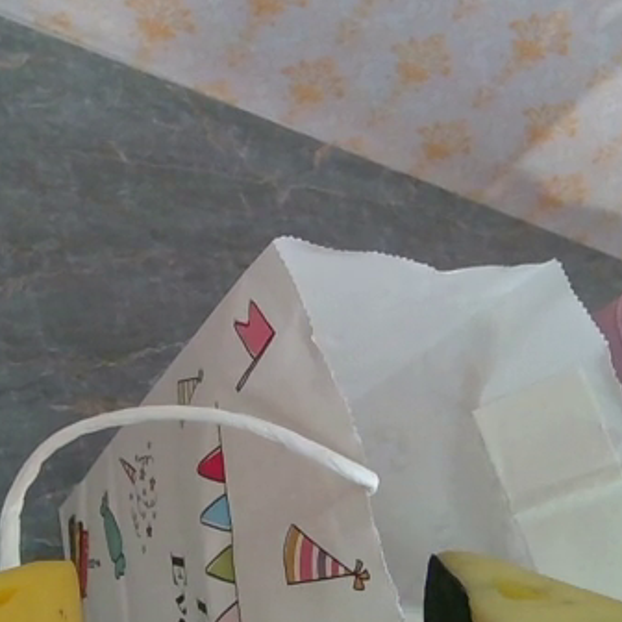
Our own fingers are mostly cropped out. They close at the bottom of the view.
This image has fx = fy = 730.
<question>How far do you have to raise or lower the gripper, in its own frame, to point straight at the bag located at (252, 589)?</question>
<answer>down: 0.080 metres</answer>
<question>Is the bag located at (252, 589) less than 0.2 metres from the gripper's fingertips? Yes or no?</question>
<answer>yes</answer>
